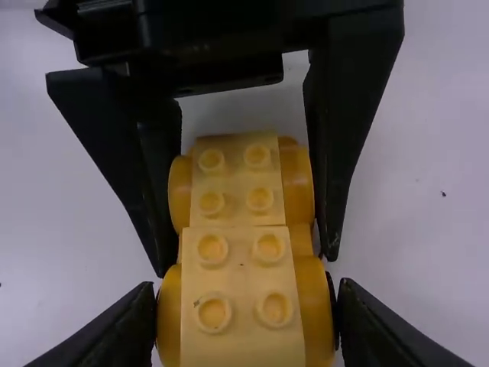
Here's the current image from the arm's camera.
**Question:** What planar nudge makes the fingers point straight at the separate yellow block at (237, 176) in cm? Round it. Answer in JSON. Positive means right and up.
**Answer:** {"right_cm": 0, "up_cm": 3}

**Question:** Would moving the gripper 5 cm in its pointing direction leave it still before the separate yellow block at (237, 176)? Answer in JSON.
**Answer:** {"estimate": false}

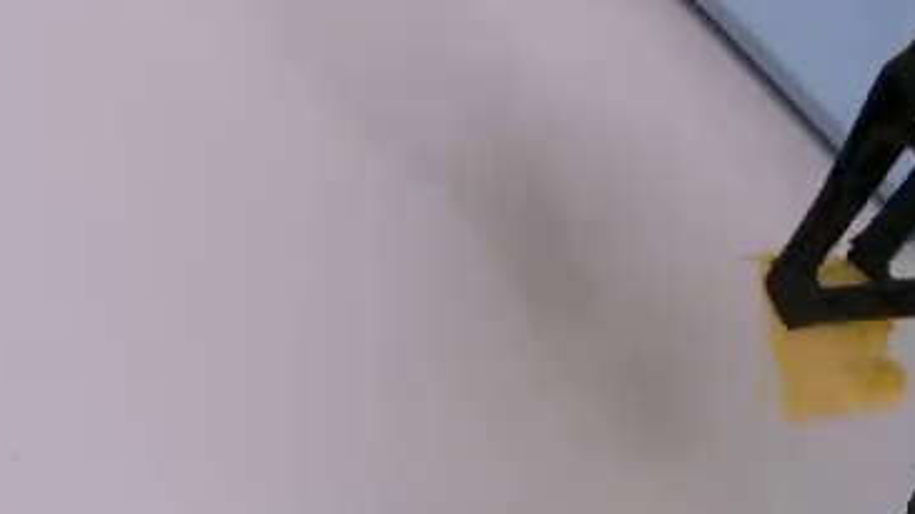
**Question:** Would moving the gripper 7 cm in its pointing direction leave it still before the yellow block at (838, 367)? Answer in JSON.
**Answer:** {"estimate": true}

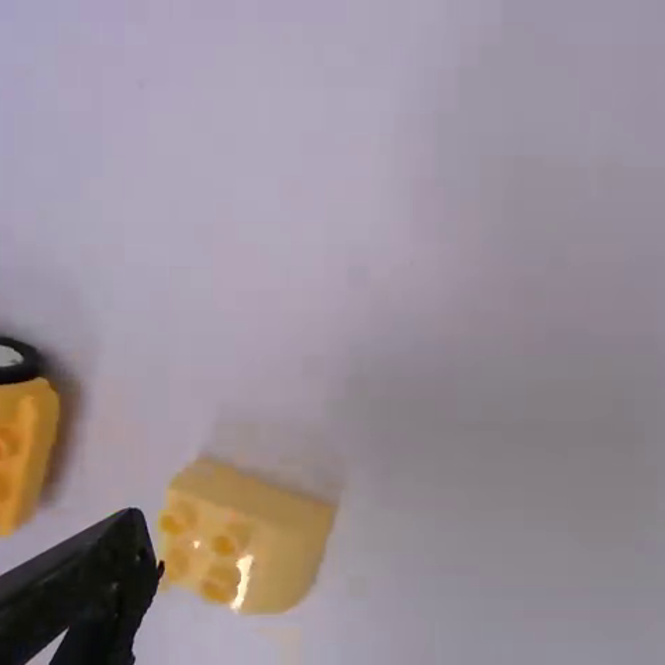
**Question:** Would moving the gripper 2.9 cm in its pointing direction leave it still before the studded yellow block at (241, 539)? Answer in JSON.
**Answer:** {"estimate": true}

